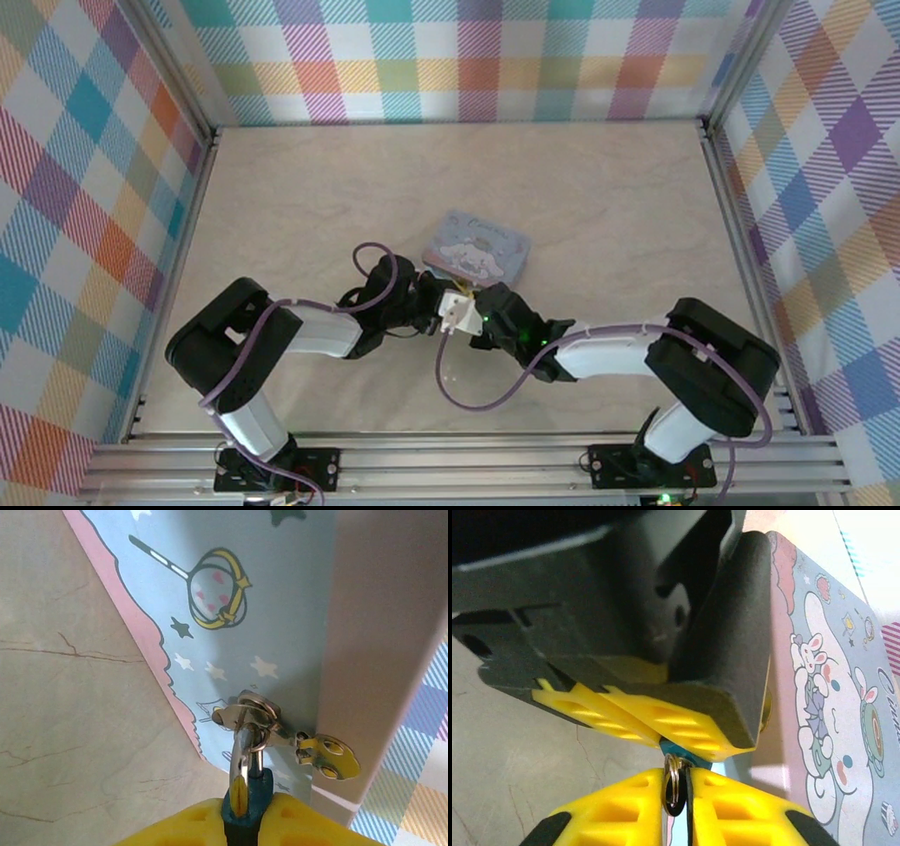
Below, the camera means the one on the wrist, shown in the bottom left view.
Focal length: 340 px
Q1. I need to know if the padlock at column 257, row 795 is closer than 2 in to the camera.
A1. No

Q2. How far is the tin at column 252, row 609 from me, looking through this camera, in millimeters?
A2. Its depth is about 62 mm.

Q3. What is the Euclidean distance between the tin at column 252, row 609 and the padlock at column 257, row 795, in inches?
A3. Straight line: 1.8 in.

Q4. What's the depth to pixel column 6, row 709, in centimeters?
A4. 7.7 cm from the camera.

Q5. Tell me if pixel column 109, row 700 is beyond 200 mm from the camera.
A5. No

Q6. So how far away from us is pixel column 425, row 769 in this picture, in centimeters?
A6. It's 59.5 cm away.

